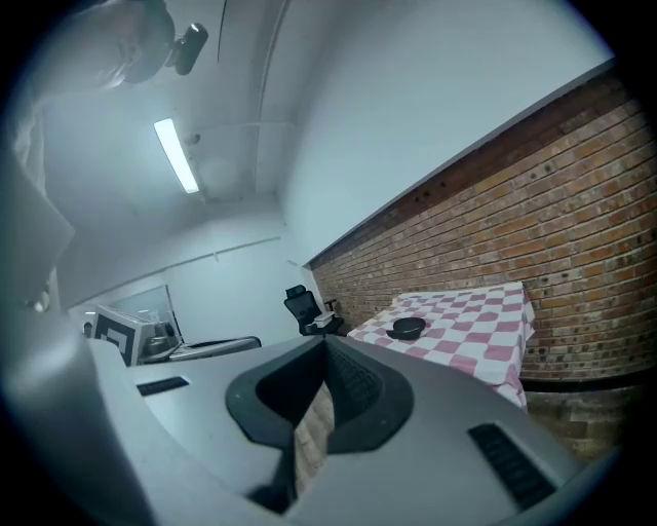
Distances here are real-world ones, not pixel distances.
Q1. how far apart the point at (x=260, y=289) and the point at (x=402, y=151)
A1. Around 2.8 meters.

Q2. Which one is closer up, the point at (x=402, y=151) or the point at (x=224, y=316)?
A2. I'd say the point at (x=402, y=151).

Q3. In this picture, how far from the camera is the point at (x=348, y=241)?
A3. Around 1.7 meters.

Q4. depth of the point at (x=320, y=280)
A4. Close to 2.7 meters.

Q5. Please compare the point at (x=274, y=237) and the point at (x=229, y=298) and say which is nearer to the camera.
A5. Looks like the point at (x=229, y=298).

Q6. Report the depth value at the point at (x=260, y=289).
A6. Maybe 2.7 meters.

